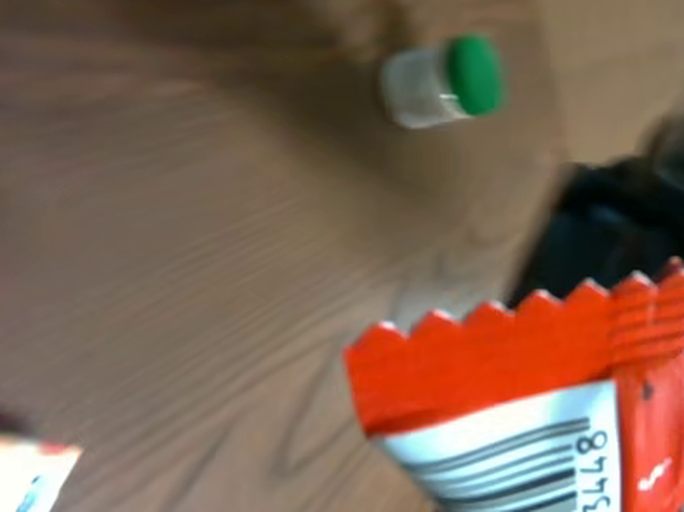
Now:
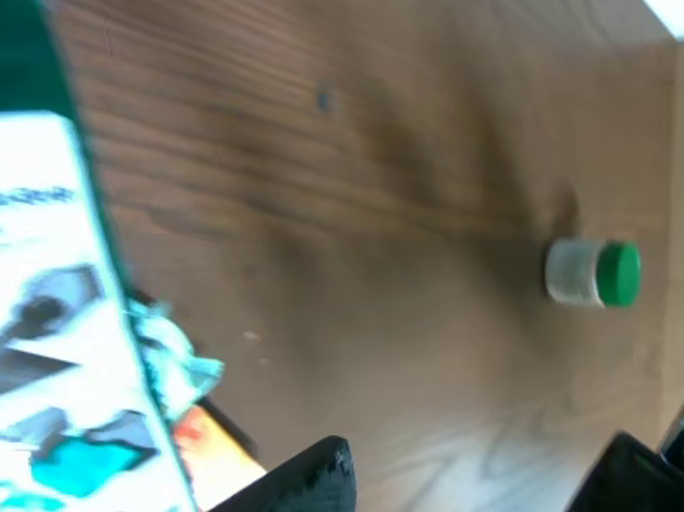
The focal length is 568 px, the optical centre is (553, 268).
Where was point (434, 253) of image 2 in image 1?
[204, 108]
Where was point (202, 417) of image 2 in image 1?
out of view
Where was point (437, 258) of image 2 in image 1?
[213, 113]
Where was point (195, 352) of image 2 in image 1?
out of view
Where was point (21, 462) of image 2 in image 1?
out of view
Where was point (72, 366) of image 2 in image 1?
out of view
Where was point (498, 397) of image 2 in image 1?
[378, 255]
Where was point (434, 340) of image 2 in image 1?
[255, 214]
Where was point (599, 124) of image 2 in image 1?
out of view
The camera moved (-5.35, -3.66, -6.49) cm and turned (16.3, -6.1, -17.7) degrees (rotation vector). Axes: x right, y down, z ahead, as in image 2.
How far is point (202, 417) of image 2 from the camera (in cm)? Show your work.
Match in image 1: out of view, so can't triangulate
Depth by eye ≈ 24.9 cm
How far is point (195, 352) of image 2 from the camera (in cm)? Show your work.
Match in image 1: out of view, so can't triangulate
Depth by eye ≈ 27.5 cm
